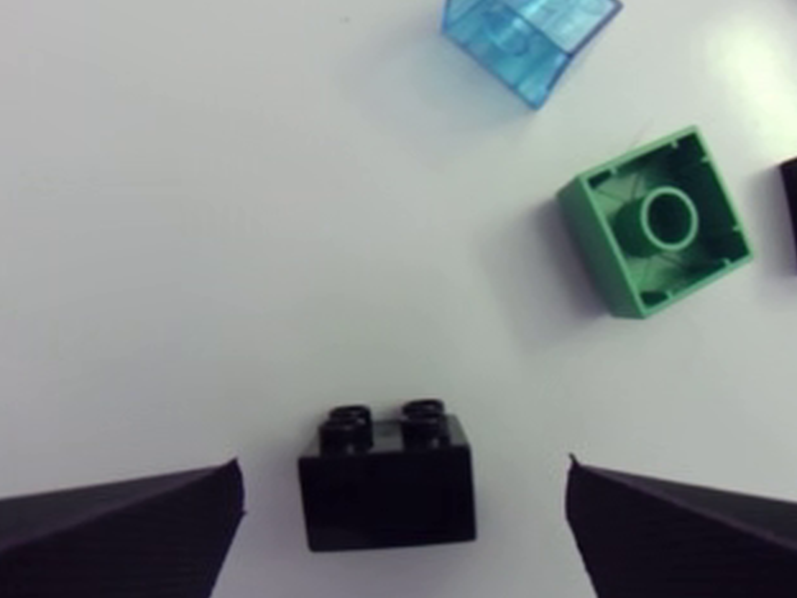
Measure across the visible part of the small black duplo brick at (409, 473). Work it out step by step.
True size ≈ 3.1 cm
Opposite edges: (301, 482), (472, 468)
Size in pixels = √((472 − 301)² + (482 − 468)²) = 172 px
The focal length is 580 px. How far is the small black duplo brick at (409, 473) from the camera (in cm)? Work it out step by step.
Depth = focal length × true size / size in pixels = 580 × 3.1 / 172 = 10.5 cm
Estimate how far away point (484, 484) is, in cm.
13.3
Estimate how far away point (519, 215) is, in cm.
13.1
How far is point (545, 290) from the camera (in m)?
0.13
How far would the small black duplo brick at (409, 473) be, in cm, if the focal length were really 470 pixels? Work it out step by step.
Depth = focal length × true size / size in pixels = 470 × 3.1 / 172 = 8.5 cm
